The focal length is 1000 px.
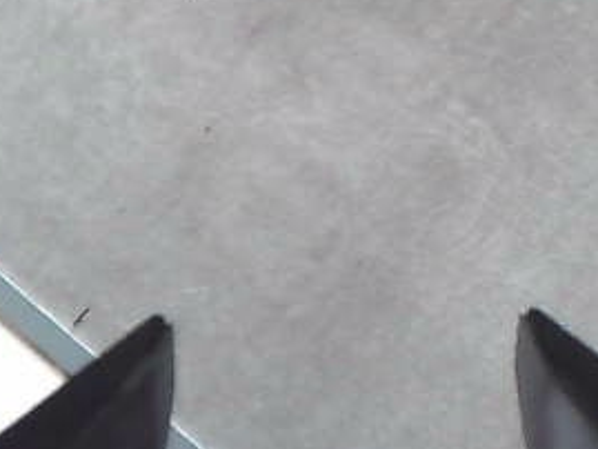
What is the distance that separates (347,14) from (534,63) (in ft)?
0.28

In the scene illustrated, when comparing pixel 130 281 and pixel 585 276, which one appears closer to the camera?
pixel 585 276

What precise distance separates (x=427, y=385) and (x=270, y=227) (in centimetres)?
9.0

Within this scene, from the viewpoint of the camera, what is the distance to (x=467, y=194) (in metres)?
0.37

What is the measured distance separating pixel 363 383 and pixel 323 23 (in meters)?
0.16

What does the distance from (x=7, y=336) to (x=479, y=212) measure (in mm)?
201

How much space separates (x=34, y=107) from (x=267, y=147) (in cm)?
12.6

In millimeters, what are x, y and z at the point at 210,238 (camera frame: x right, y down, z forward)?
(-35, 6, 404)

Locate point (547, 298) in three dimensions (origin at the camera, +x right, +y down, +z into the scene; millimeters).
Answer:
(85, 25, 344)

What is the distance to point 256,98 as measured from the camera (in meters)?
0.42

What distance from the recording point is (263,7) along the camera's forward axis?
1.443ft

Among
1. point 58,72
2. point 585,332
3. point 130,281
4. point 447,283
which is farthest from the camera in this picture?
point 58,72

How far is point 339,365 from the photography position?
0.36 meters

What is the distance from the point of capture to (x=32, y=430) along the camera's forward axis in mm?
96

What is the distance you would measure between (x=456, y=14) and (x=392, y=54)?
0.102 feet

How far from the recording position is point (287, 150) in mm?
406

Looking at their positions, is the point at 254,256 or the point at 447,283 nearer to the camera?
the point at 447,283

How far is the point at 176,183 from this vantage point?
16.59 inches

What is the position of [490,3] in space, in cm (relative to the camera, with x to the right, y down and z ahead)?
(7.7, -8.9, 39.6)

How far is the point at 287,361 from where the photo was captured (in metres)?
0.37

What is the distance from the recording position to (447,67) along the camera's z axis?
392 mm

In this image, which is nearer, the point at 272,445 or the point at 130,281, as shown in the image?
the point at 272,445

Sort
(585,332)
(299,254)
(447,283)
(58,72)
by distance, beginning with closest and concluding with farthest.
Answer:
(585,332) → (447,283) → (299,254) → (58,72)
